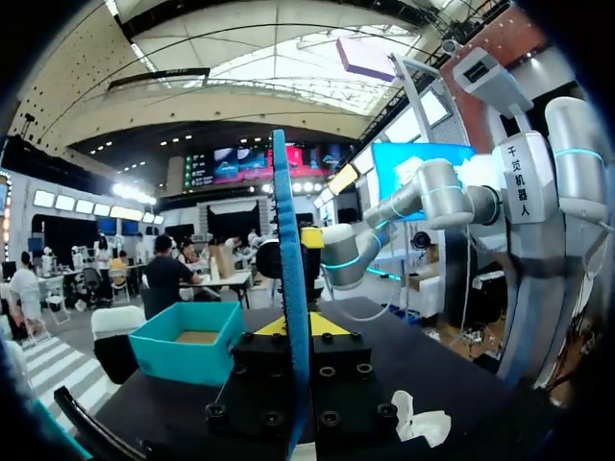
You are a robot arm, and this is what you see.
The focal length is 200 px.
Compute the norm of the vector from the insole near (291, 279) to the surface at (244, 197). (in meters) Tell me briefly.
Somewhere around 6.66 m.
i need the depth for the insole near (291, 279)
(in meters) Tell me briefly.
Maybe 0.07 m.
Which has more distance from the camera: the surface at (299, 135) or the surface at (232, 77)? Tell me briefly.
The surface at (299, 135).
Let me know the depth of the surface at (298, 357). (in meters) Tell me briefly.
0.07 m or so.
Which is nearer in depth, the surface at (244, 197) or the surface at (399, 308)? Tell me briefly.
The surface at (399, 308), I think.
